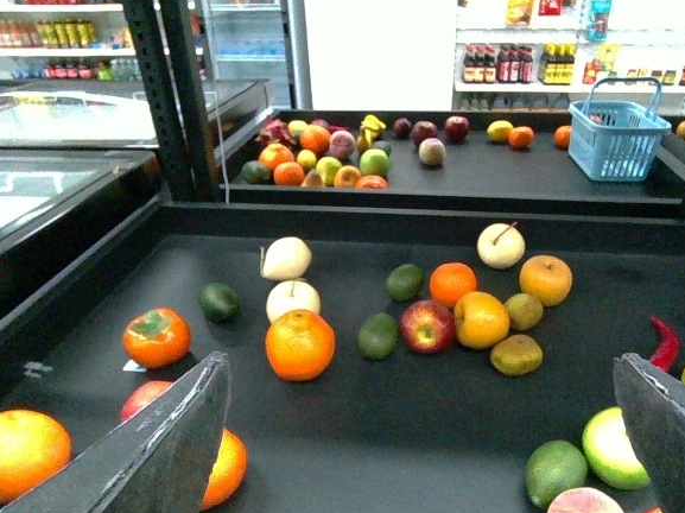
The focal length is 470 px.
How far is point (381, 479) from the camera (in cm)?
53.5
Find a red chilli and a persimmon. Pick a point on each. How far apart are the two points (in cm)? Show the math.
Red chilli: at (666, 342), depth ≈ 68.1 cm
Persimmon: at (157, 337), depth ≈ 66.2 cm
Offset across the image ≈ 73.0 cm
Depth offset = 68.1 − 66.2 = 1.9 cm
Total distance = √(offset across the image² + depth offset²) = √(73.0² + 1.9²) = 73.0 cm
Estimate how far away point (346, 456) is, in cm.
56.1
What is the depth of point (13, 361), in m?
0.653
